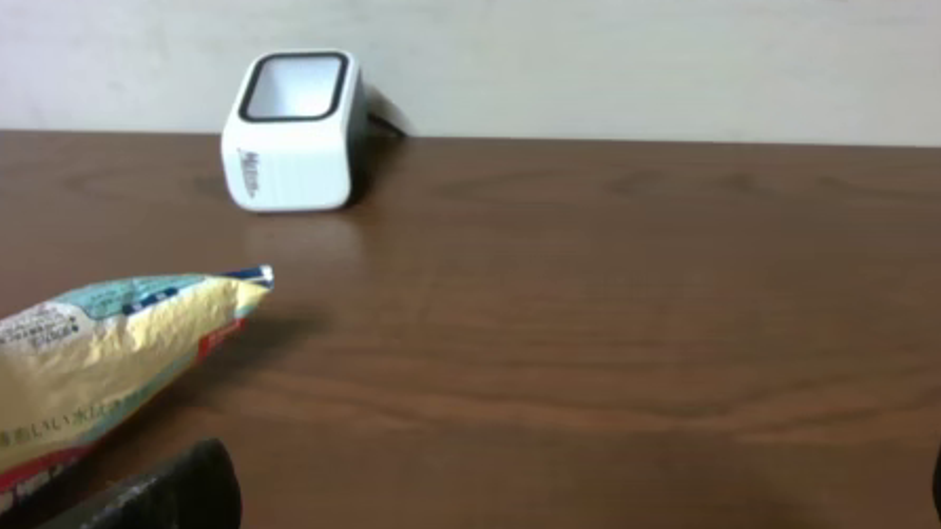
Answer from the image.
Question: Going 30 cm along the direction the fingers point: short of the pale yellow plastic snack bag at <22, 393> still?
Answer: No.

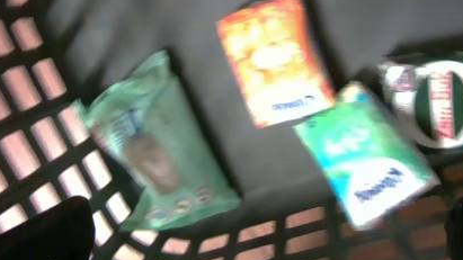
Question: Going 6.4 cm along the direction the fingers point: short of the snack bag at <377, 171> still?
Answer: Yes.

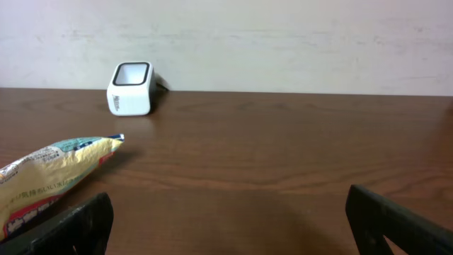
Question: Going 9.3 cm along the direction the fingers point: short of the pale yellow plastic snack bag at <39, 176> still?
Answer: Yes.

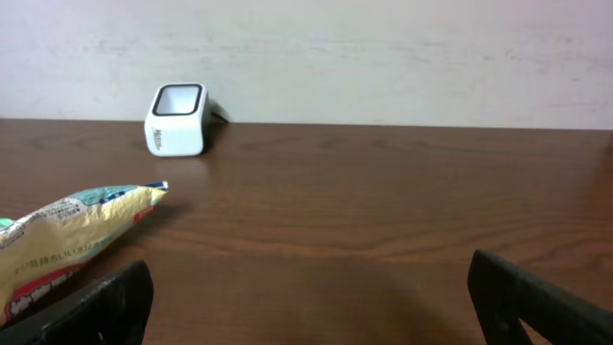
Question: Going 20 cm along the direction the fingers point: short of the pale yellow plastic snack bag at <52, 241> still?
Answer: No.

